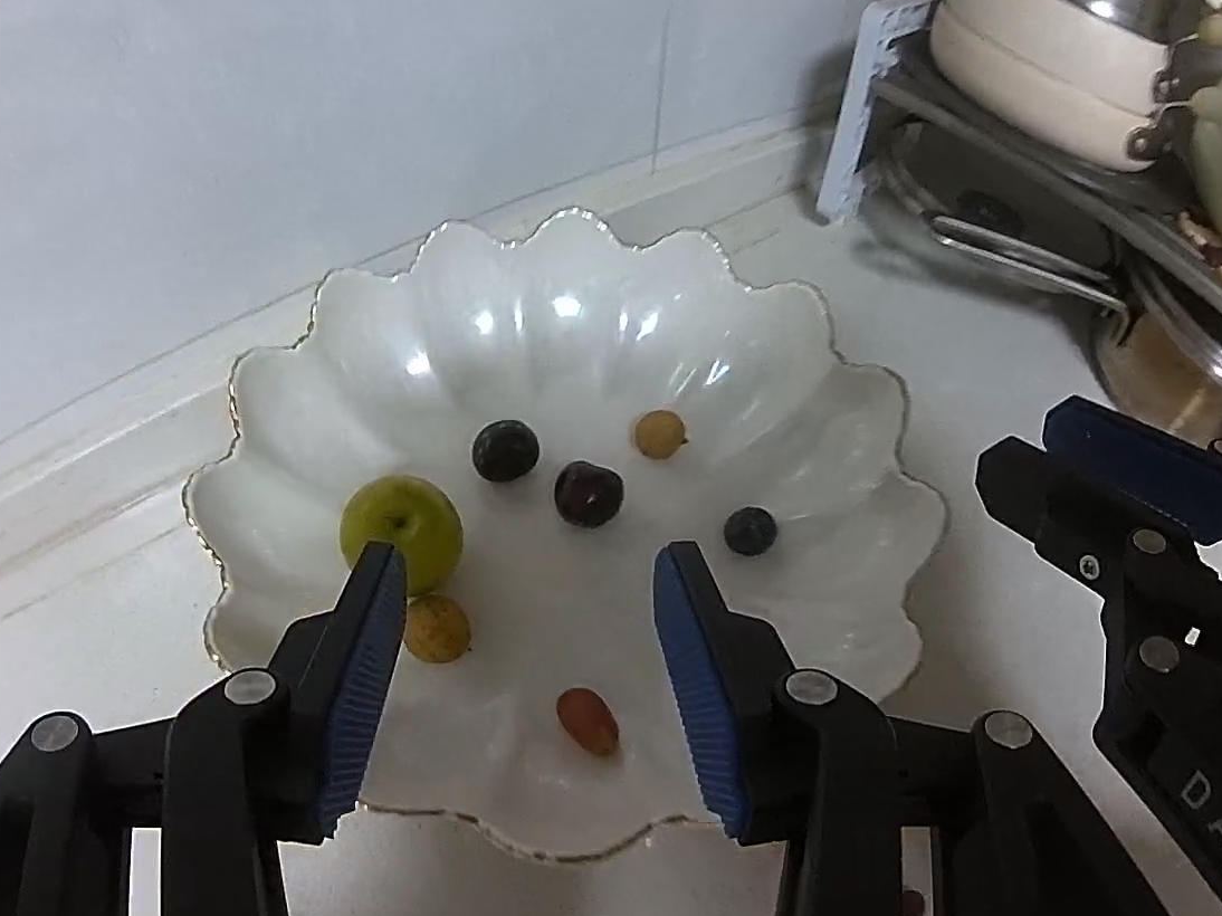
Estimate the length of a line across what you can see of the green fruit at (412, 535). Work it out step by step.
True span ~ 4.8 cm
Edges: (348, 501), (459, 560)
Span in pixels = sqrt((459 - 348)**2 + (560 - 501)**2) = 126 px
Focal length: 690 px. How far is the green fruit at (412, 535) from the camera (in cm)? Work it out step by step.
Distance = focal length * true span / span in pixels = 690 * 4.8 / 126 = 26.3 cm
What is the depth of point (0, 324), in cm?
22.9
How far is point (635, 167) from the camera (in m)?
0.399
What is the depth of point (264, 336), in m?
0.317
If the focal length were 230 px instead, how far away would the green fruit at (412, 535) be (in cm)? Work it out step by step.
Distance = focal length * true span / span in pixels = 230 * 4.8 / 126 = 8.8 cm
